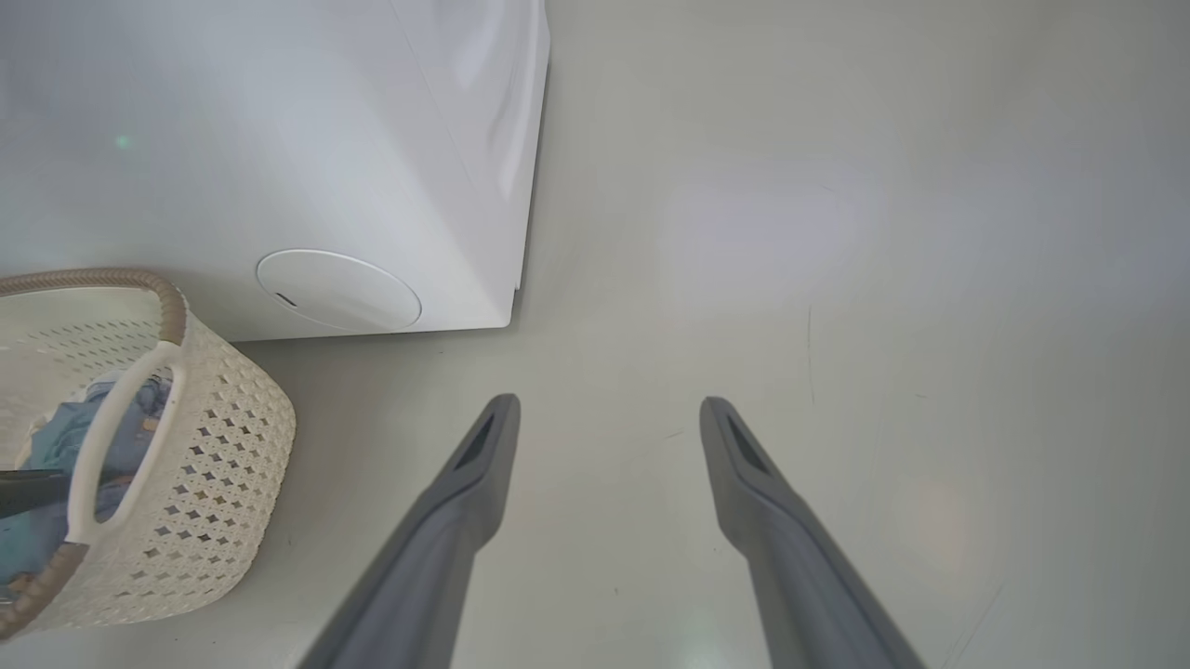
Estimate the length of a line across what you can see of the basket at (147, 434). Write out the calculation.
True size ~ 20.9 cm
Edges: (147, 272), (147, 619)
Apparent size = 619 - 272 = 347 px
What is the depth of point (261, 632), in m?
0.303
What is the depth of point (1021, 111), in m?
0.435
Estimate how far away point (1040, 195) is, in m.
0.385
